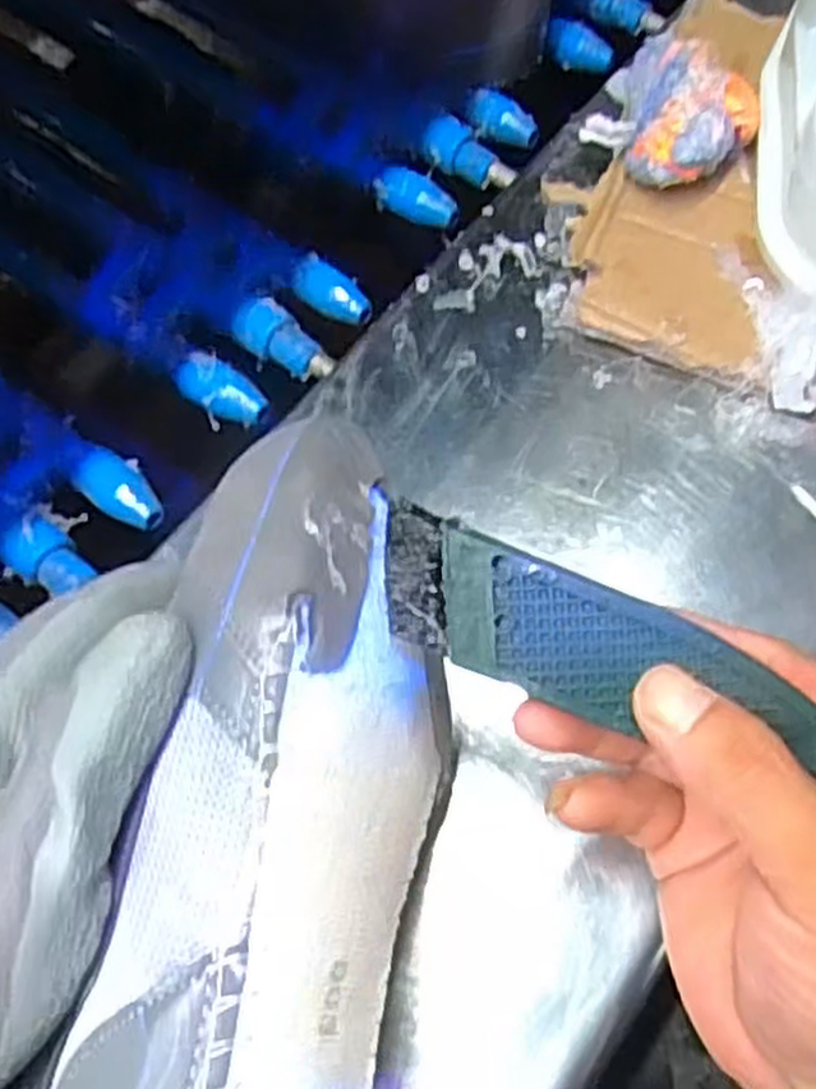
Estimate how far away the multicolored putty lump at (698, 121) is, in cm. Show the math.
Edges: (669, 33), (669, 188)
True size ≈ 6.7 cm
Size in pixels = 188 - 33 = 155 px
Focal length ≈ 950 px
Depth = focal length * true size / size in pixels = 950 * 6.7 / 155 = 41.1 cm
